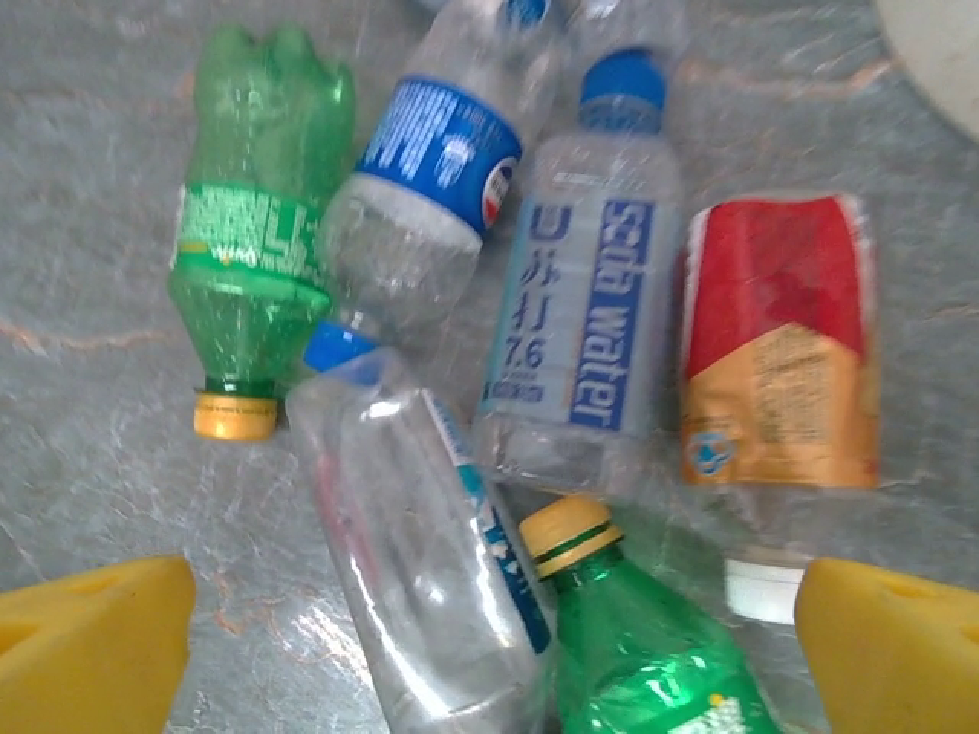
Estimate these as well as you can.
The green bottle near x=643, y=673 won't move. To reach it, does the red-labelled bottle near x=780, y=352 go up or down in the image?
down
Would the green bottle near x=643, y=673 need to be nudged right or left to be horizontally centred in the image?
left
